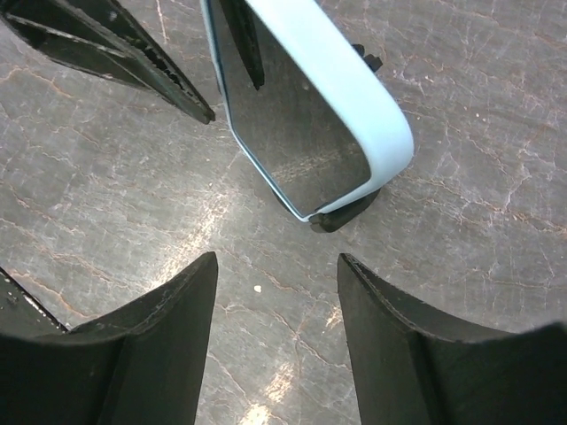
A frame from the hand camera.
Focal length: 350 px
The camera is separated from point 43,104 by 37.3 cm.
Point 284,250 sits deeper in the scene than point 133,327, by 25.5 cm.
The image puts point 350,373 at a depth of 31.3 cm.
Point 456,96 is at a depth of 33.4 cm.
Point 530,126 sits 32.4 cm from the camera.
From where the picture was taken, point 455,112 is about 33.2 cm away.
